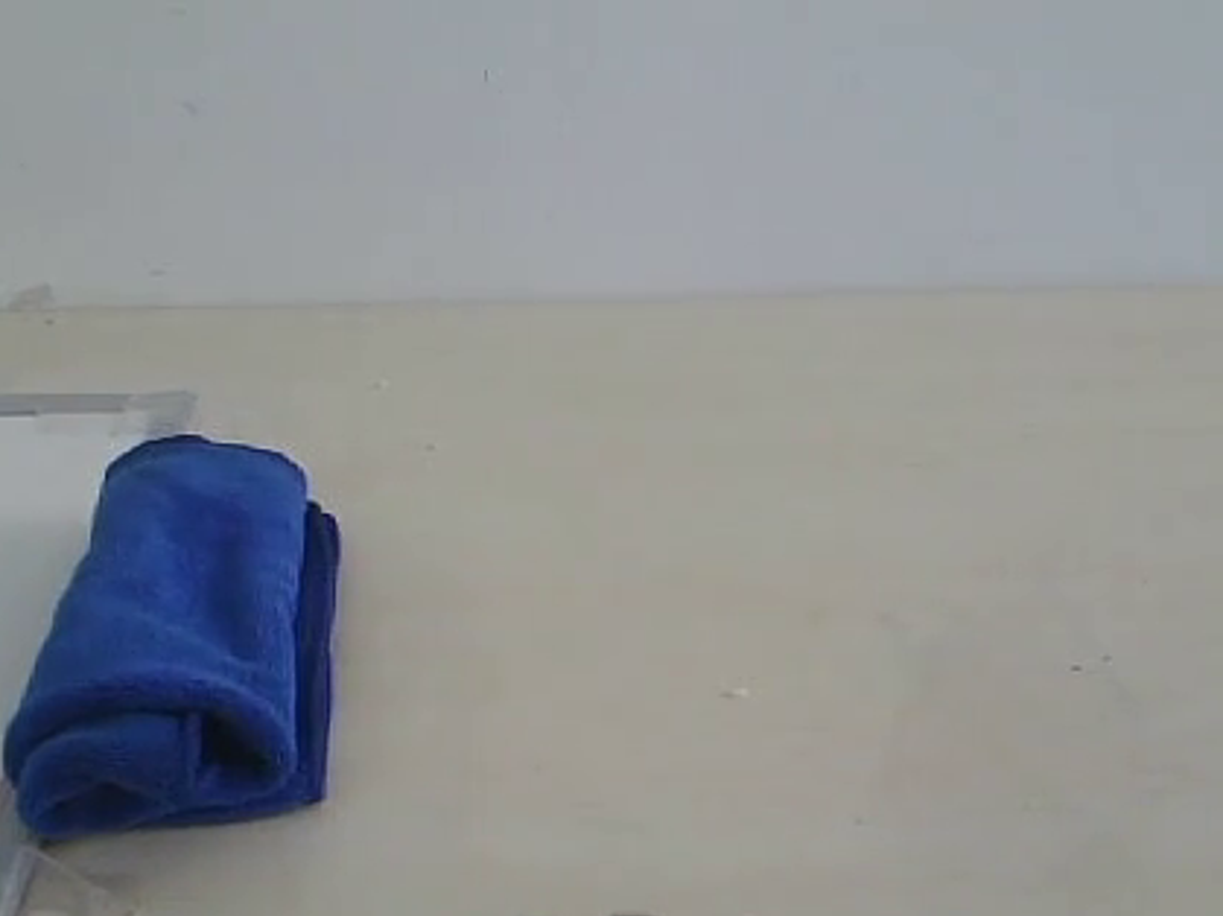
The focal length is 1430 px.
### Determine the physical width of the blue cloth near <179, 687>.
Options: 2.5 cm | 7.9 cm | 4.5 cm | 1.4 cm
7.9 cm

